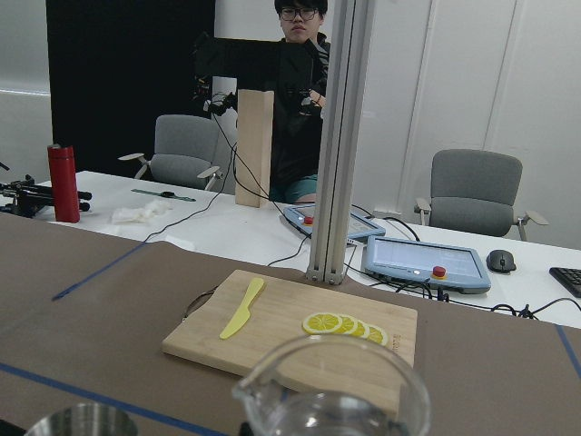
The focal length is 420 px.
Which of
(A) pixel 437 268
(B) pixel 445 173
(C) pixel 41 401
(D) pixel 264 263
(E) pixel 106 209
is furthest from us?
(B) pixel 445 173

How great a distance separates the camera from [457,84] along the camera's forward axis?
236.4 cm

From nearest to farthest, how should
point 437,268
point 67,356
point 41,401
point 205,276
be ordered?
point 41,401
point 67,356
point 205,276
point 437,268

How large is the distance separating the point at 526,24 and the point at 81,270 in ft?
7.958

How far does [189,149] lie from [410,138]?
4.450 feet

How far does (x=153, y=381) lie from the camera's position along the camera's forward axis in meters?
0.528

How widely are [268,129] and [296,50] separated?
0.902 feet

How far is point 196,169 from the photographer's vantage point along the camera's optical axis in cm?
255.2

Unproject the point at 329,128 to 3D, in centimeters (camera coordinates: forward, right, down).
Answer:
(69.1, 6.2, -14.5)

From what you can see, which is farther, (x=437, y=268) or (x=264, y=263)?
(x=264, y=263)

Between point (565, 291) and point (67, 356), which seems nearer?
point (67, 356)

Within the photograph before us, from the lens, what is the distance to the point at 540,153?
93.51 inches

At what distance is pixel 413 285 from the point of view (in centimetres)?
100.1

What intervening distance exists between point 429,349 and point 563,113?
7.309 ft

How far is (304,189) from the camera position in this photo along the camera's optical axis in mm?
1657

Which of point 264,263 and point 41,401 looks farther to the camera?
point 264,263

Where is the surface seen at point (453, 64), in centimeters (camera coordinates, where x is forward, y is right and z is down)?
(233.6, 90.1, -84.9)

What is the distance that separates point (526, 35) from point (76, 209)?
2313 mm

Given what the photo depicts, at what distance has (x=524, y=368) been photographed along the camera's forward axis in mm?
601

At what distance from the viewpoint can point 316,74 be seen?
1.301 metres

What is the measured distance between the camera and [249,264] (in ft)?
2.738

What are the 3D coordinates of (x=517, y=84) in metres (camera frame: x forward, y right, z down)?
(2.293, 1.239, -0.721)

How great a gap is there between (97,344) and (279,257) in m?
0.588
